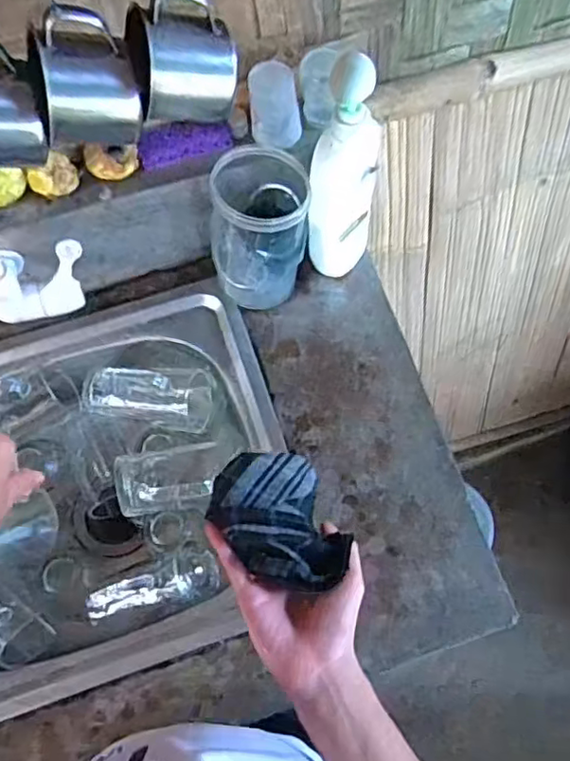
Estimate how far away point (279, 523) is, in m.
0.491
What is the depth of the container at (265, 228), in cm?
65.0
